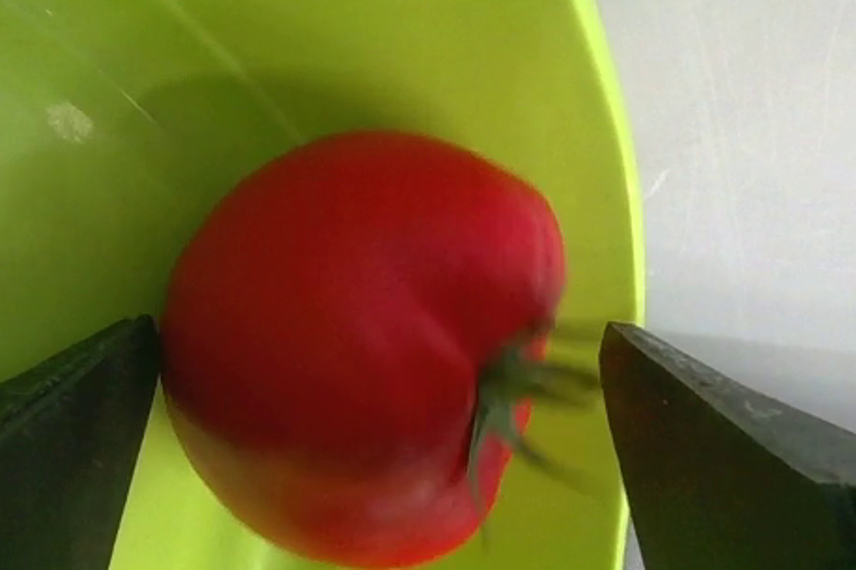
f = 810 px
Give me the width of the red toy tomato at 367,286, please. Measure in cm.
7.6 cm
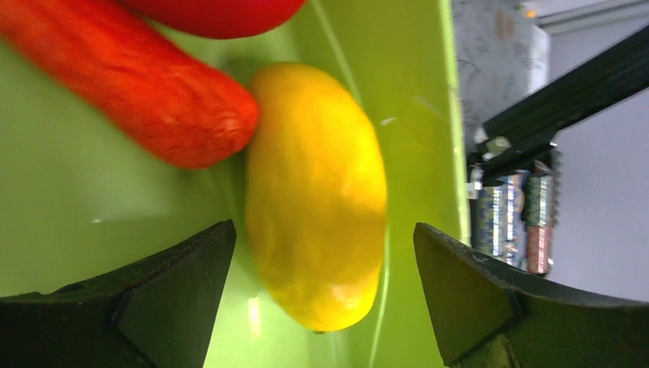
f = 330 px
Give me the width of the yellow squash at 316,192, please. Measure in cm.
5.8 cm
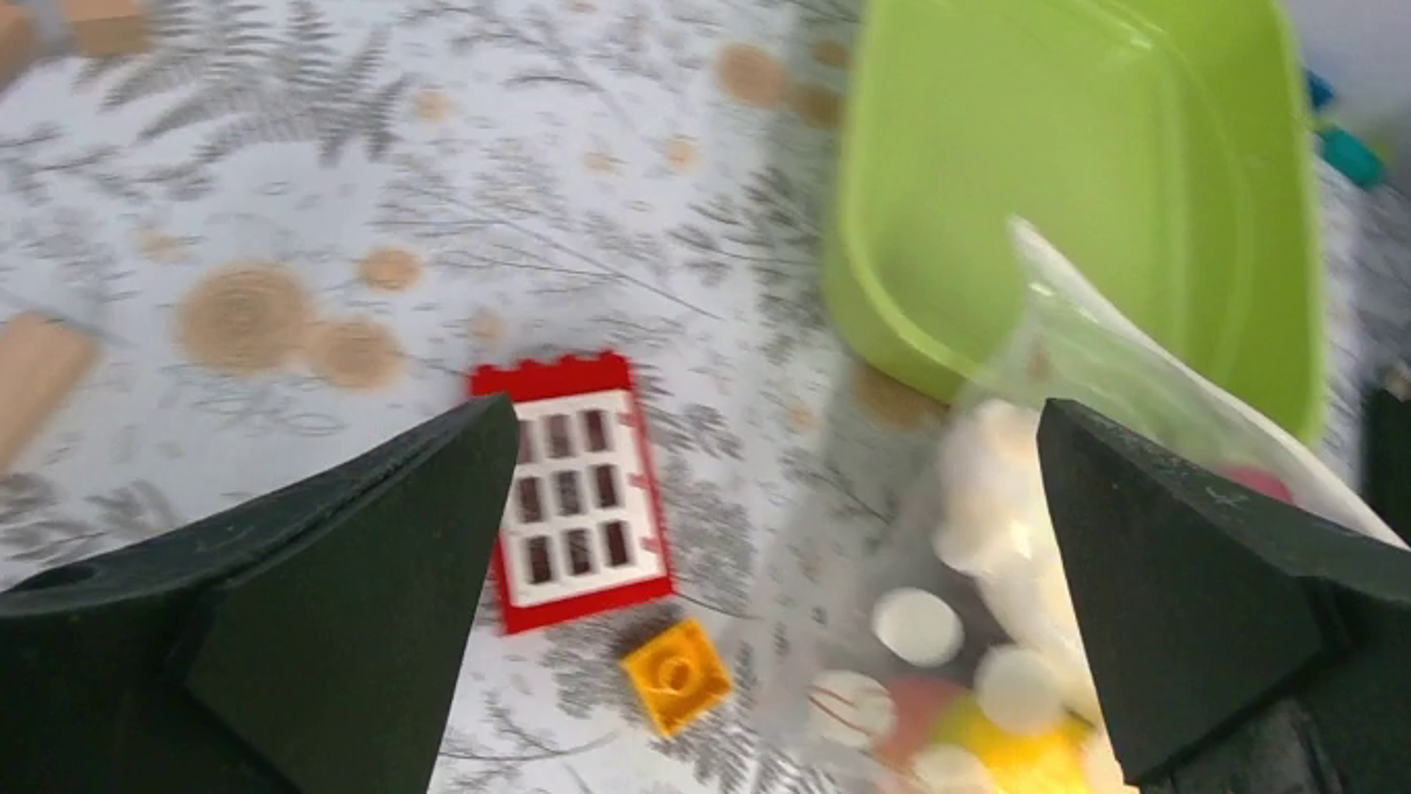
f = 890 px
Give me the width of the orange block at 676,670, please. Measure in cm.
3.1 cm
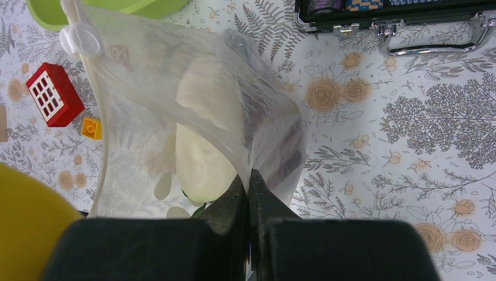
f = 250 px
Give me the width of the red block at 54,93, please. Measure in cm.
7.0 cm
